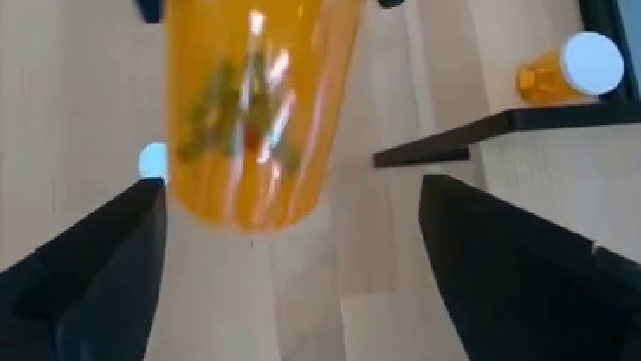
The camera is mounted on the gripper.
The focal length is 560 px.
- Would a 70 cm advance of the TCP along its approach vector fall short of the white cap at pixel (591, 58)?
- No
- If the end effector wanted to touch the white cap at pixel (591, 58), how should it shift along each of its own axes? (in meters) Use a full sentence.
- The TCP reaches the white cap at pixel (591, 58) after a tool-frame translation of 0.237 m right, 0.049 m down and 0.287 m forward.
